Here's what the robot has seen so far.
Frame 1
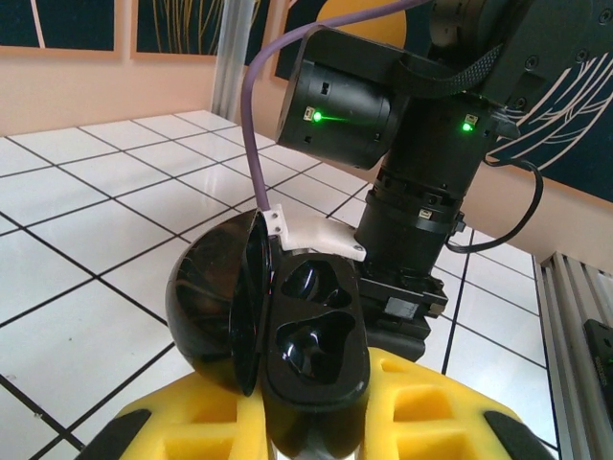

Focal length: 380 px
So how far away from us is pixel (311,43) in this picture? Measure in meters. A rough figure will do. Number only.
0.19

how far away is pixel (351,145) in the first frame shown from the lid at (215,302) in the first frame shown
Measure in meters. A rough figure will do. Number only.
0.16

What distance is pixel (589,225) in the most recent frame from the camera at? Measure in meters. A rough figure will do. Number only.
0.63

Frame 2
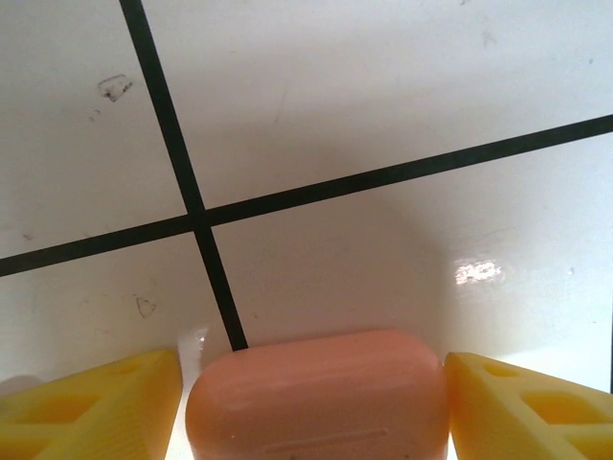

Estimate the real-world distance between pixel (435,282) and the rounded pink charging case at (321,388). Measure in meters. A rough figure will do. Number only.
0.04

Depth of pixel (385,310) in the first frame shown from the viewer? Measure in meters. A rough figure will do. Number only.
0.22

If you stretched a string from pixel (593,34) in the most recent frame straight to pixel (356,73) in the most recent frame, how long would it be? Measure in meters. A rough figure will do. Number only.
0.05

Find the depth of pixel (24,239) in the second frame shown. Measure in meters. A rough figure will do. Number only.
0.08

